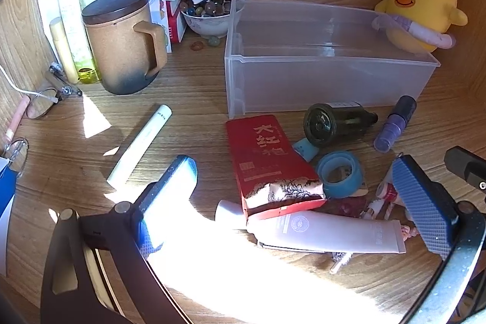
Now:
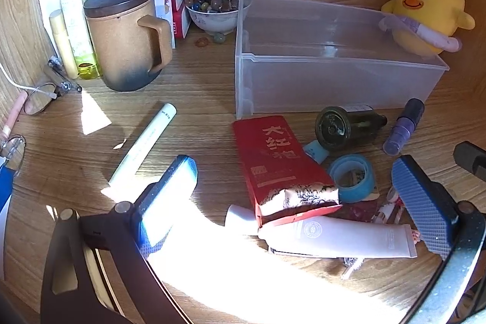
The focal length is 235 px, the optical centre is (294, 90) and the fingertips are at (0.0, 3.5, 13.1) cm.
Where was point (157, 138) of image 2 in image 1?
[153, 138]
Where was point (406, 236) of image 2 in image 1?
[395, 231]
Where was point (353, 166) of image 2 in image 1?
[341, 162]
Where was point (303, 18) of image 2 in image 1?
[295, 20]
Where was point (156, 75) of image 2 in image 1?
[152, 78]
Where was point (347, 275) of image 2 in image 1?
[335, 270]
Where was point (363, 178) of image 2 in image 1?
[350, 173]
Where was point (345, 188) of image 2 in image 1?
[332, 183]
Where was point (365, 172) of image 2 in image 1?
[353, 168]
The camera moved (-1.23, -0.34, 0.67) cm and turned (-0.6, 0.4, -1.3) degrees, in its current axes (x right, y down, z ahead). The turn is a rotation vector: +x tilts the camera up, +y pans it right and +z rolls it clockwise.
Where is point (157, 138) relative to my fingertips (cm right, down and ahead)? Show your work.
In image 1: (153, 138)
Lens distortion: too large to triangulate
Estimated depth ≈ 19.8 cm
Right of the camera ≈ -13.4 cm
Down from the camera ≈ 4.8 cm
From the fingertips = (right, down, depth) − fingertips = (-13.4, 4.8, 19.8) − (0.0, 3.5, 13.1) = (-13.4, 1.3, 6.7) cm
Between the fingers? no
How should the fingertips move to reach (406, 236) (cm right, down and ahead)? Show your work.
In image 1: (395, 231)
Lens distortion: too large to triangulate
Estimated depth ≈ 14.3 cm
Right of the camera ≈ 8.8 cm
Down from the camera ≈ 11.5 cm
From the fingertips = (right, down, depth) − fingertips = (8.8, 11.5, 14.3) − (0.0, 3.5, 13.1) = (8.8, 8.0, 1.2) cm
Between the fingers? no
